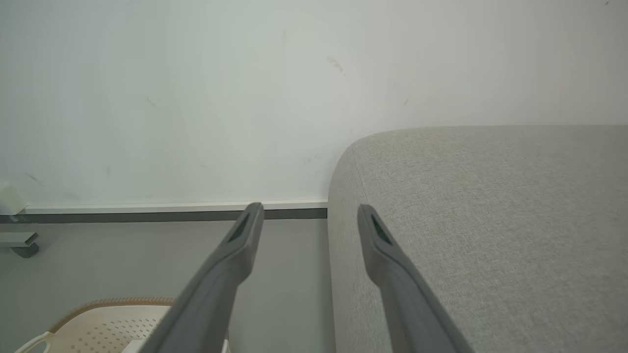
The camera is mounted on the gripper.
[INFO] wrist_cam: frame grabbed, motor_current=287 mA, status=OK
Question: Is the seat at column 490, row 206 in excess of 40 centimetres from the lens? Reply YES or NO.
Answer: NO

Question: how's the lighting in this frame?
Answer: Soft and fairly even, slightly dim

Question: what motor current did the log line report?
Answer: The log line reported a motor current of 287 mA.

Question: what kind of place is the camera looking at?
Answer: Indoors, grey floor by a white wall

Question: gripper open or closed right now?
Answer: Open

